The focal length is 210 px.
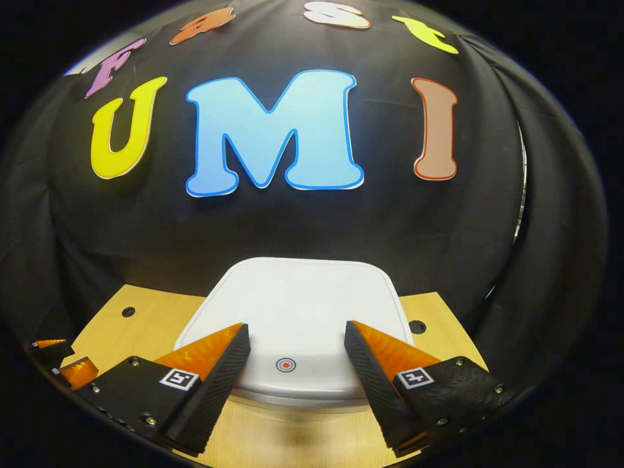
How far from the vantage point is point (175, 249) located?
47.6 centimetres

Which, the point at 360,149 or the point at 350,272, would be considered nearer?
the point at 350,272

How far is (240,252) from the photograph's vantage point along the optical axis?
1.582 feet

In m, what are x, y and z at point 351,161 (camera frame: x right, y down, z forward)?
(0.081, -0.165, 0.392)

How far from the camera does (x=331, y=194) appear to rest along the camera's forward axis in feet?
1.41

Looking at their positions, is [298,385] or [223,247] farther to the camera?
[223,247]

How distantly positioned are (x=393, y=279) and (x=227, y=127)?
609mm

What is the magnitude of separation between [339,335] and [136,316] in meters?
0.67

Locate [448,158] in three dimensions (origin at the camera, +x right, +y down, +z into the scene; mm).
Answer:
(347, -216, 406)

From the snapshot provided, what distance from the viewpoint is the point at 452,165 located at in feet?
1.36

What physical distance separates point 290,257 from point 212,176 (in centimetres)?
27.7

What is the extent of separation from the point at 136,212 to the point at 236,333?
53.1cm

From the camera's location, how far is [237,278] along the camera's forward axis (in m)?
0.26

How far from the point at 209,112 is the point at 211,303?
16.36 inches

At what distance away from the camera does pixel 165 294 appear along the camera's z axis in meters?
0.57

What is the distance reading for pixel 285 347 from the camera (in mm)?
153

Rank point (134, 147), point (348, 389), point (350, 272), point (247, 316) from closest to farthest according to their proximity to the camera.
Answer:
point (348, 389)
point (247, 316)
point (350, 272)
point (134, 147)

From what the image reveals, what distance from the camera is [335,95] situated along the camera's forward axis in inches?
13.10

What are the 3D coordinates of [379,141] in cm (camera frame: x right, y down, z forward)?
(14.7, -22.1, 38.4)

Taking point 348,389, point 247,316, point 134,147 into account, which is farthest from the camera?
point 134,147

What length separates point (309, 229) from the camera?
1.527 feet

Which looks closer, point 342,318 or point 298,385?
point 298,385

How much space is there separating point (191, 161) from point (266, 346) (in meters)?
0.43
